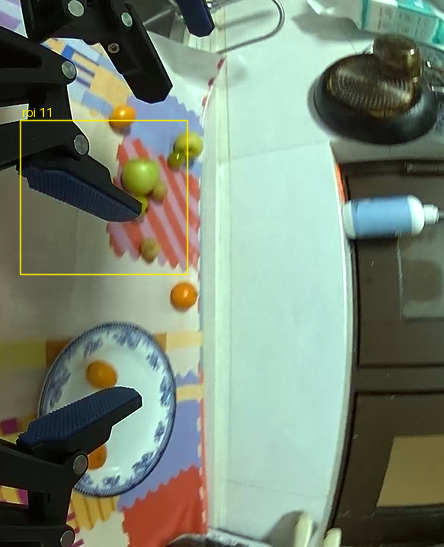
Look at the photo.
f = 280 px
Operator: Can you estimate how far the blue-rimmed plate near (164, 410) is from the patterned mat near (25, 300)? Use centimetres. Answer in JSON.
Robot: {"value_cm": 24.6}
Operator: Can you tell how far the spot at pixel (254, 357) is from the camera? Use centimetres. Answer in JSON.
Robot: {"value_cm": 42.8}
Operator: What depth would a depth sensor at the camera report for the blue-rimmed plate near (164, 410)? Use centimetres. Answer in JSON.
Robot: {"value_cm": 36.2}
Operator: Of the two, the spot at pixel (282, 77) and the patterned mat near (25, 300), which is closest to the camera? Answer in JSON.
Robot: {"value": "patterned mat near (25, 300)"}
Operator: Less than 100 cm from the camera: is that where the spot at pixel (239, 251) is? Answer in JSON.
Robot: {"value": true}
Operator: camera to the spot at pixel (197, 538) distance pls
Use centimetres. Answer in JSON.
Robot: {"value_cm": 35.8}
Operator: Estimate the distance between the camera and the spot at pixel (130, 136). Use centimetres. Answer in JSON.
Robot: {"value_cm": 35.7}
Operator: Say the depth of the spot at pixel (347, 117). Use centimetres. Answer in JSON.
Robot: {"value_cm": 37.2}
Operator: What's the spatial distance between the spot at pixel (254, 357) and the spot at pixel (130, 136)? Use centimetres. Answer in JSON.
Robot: {"value_cm": 38.2}
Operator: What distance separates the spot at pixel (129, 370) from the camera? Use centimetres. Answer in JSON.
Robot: {"value_cm": 32.4}
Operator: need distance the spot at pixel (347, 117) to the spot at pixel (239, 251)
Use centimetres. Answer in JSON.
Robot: {"value_cm": 29.2}
